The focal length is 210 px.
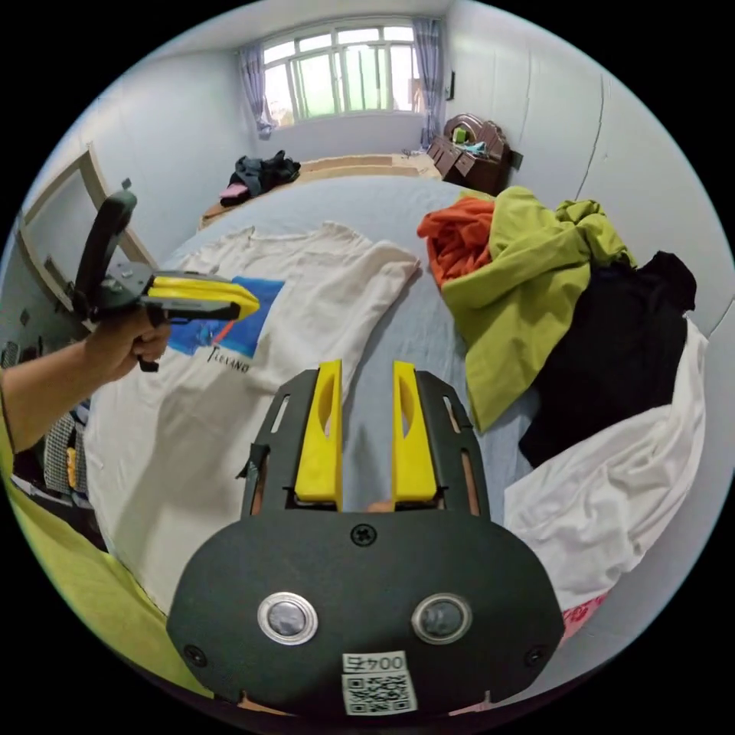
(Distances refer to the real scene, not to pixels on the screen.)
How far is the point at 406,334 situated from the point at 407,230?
0.269 meters

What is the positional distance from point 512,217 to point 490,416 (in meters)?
0.284

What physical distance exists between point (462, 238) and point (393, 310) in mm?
155

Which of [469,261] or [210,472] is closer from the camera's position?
[210,472]

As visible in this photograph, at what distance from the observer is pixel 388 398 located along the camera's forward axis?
23.1 cm

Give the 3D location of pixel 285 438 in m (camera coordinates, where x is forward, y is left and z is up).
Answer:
(0.075, 0.032, -0.025)

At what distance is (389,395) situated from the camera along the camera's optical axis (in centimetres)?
23.2

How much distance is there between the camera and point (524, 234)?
20.2cm

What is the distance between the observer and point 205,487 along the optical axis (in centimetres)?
18.8

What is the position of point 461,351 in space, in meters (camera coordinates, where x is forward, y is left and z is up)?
(0.251, -0.114, 0.026)

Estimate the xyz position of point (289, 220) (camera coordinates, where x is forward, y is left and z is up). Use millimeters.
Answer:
(438, 203, 380)

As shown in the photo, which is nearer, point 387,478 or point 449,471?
point 449,471

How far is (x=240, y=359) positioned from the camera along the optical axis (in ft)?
0.858

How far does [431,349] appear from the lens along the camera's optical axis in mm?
254

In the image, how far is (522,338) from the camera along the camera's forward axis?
182mm

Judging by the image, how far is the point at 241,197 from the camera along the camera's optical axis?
1318mm

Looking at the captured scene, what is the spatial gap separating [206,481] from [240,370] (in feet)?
0.489

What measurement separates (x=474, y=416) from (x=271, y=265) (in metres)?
0.412

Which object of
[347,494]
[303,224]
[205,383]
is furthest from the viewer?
[303,224]

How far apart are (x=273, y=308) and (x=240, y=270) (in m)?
0.170

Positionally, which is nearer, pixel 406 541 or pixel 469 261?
pixel 406 541

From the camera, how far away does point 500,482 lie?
18.1cm

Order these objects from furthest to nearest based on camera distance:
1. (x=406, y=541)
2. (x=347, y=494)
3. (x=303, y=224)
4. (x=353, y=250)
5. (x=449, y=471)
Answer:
(x=303, y=224)
(x=353, y=250)
(x=347, y=494)
(x=449, y=471)
(x=406, y=541)
